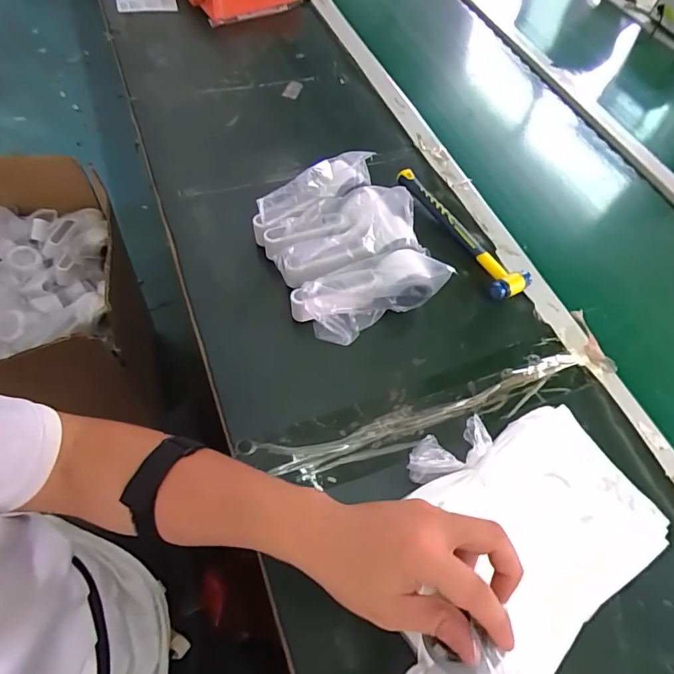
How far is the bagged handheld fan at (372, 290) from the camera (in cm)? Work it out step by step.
Edge pixels: (295, 320), (438, 261)
Real size ≈ 18.0 cm
Apparent size = √((438 - 295)² + (320 - 261)²) = 155 px
Focal length ≈ 470 px
Depth = focal length · real size / apparent size = 470 · 18.0 / 155 = 54.6 cm
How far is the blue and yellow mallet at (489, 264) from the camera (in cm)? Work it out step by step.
Edge pixels: (396, 178), (524, 290)
Real size ≈ 23.3 cm
Apparent size = √((524 - 396)² + (290 - 178)²) = 170 px
Depth = focal length · real size / apparent size = 470 · 23.3 / 170 = 64.4 cm
